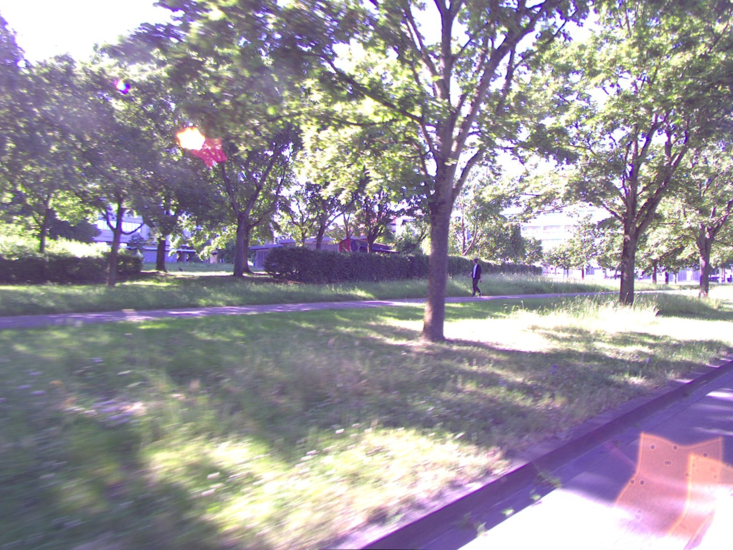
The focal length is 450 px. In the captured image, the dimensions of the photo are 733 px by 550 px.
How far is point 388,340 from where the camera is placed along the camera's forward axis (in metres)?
7.96

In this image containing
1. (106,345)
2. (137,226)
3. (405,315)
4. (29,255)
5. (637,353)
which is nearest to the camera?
(106,345)

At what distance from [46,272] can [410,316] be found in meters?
20.1

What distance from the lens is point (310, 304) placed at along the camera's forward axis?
14.1 m

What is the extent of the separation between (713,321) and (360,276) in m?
18.8

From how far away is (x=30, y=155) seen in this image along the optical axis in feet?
39.5

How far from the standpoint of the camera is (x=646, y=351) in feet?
24.2

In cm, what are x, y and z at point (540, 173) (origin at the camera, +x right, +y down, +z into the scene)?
(607, -341, 1568)

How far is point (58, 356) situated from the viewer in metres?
5.60

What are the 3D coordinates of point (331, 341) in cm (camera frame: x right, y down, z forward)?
(-60, 111, 794)

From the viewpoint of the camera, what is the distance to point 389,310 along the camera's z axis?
12.5m

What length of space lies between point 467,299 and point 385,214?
16561mm

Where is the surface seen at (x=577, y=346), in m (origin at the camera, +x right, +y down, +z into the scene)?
(3.60, 1.17, 7.73)

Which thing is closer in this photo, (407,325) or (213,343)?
(213,343)

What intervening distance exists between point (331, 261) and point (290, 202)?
12.6 m

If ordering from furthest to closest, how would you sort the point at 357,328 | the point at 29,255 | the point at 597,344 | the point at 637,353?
the point at 29,255, the point at 357,328, the point at 597,344, the point at 637,353

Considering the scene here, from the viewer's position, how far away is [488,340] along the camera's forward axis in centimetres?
832

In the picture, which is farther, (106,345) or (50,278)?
(50,278)

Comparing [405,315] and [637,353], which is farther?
[405,315]

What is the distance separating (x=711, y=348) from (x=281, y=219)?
31.1 metres

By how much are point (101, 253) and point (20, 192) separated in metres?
4.50

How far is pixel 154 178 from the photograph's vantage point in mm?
17227

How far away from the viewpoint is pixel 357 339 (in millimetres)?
8295
